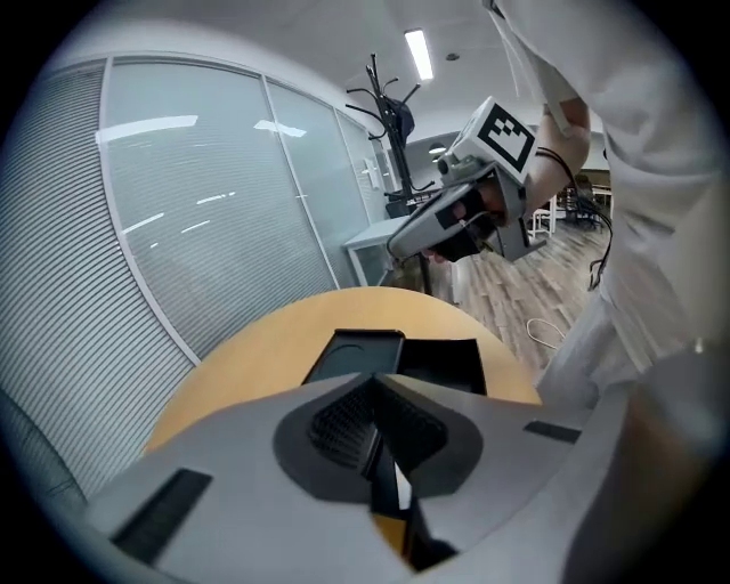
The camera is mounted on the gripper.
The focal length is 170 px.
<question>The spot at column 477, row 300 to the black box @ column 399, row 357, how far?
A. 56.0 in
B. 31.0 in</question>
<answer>A</answer>
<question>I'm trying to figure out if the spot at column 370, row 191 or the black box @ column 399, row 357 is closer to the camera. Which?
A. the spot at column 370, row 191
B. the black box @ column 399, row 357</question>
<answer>B</answer>
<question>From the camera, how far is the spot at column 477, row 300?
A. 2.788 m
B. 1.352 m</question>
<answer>B</answer>
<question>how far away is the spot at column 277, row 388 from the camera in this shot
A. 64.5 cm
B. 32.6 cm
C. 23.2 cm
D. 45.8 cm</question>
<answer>B</answer>
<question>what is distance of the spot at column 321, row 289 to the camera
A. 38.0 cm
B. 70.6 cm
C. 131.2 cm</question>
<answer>C</answer>
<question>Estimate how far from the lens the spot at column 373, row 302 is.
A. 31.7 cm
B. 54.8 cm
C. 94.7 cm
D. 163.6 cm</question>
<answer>B</answer>
